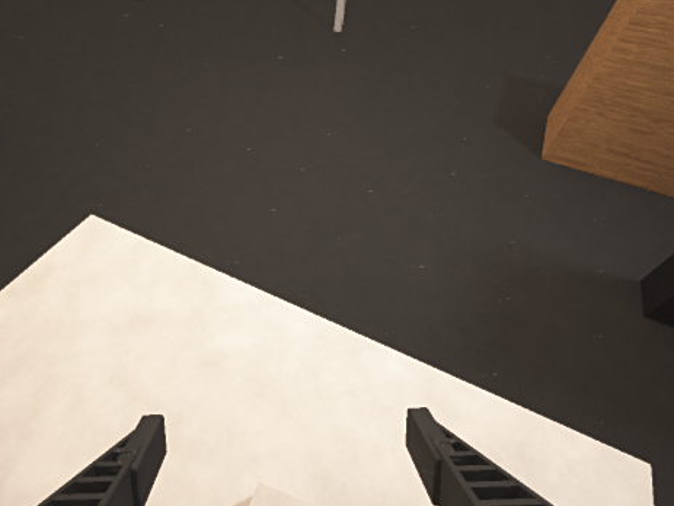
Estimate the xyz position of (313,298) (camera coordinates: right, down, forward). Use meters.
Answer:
(-0.085, 0.148, 1.277)

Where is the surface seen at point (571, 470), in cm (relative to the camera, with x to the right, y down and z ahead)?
(22.7, 21.6, 42.6)

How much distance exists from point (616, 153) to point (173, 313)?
1940mm

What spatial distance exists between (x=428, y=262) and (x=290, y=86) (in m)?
1.275

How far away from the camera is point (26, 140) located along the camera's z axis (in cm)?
159.1

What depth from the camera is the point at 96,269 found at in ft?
1.616

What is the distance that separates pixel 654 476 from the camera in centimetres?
108.7

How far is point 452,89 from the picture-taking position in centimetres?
226.3

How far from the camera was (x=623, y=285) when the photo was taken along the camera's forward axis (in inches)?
58.52

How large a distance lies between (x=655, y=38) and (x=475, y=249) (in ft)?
3.017

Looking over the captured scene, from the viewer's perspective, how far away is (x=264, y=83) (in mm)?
2102

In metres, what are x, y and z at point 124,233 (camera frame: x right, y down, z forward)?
(-0.307, -0.028, 0.537)

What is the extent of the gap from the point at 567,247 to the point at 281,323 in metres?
1.414

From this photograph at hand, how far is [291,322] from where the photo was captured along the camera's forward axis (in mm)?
485

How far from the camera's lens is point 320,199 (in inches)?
62.04

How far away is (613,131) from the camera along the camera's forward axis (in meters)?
1.740
